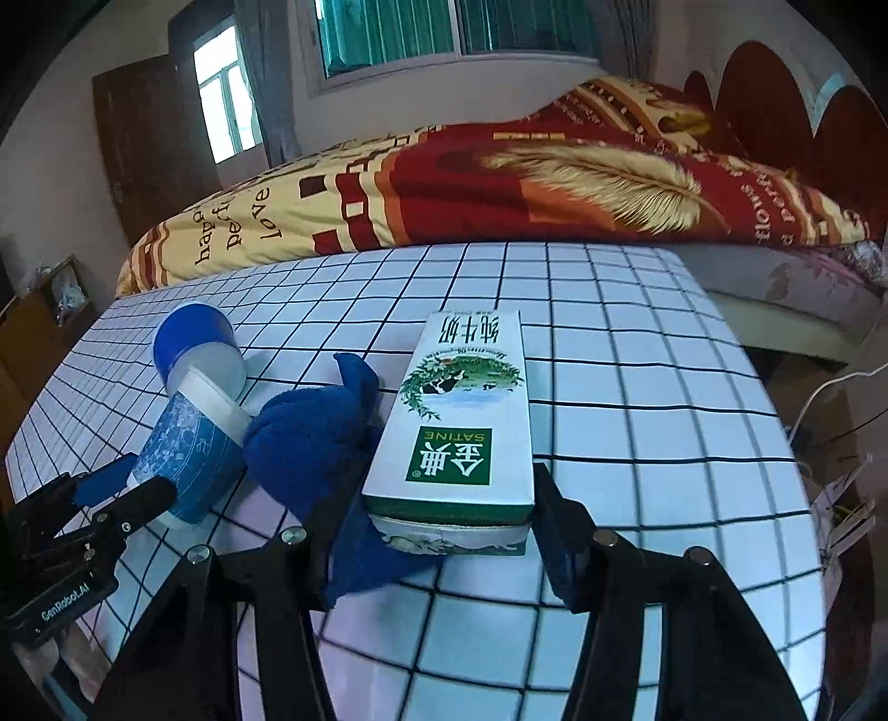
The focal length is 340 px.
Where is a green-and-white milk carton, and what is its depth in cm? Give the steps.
Pixel: (467, 411)
Edge pixels: (383, 432), (530, 431)
Span in pixels = √((530 - 383)² + (432 - 431)²) = 147 px
Actual span ≈ 5.0 cm
Depth = focal length · actual span / span in pixels = 340 · 5.0 / 147 = 11.6 cm
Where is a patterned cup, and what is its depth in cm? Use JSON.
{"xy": [183, 461], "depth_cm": 13.8}
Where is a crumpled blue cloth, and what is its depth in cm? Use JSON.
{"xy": [311, 438], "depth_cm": 15.0}
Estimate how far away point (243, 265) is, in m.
0.464
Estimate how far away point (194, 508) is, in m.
0.143
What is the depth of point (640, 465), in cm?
15.4
